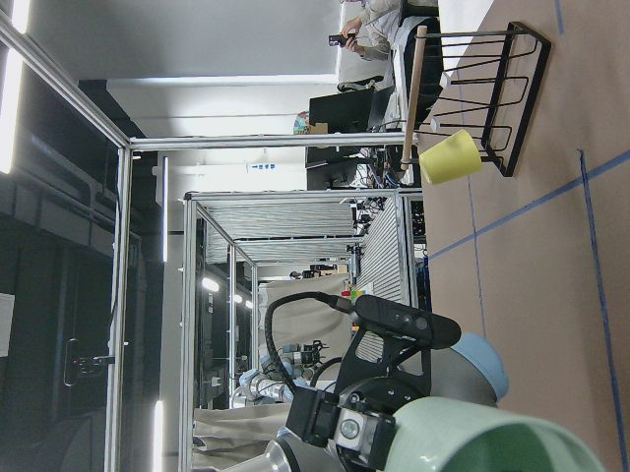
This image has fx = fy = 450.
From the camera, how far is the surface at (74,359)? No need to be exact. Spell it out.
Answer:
One hundred twenty-eight centimetres
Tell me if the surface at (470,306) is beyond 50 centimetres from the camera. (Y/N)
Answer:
Y
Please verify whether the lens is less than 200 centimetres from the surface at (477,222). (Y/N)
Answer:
Y
